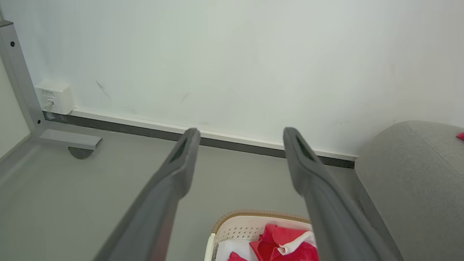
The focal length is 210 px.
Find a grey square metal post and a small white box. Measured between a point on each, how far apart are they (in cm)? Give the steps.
Grey square metal post: pixel (13, 65), depth ≈ 46.1 cm
Small white box: pixel (55, 97), depth ≈ 63.4 cm
Difference across the image ≈ 7.5 cm
Depth difference = 63.4 − 46.1 = 17.3 cm
Distance = √(difference across the image² + depth difference²) = √(7.5² + 17.3²) = 18.9 cm
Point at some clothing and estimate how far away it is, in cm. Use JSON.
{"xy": [280, 248], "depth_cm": 41.1}
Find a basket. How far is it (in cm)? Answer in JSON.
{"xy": [238, 231], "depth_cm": 45.5}
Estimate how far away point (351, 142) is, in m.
0.798
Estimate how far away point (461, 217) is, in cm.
37.8
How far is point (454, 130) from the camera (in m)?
0.532
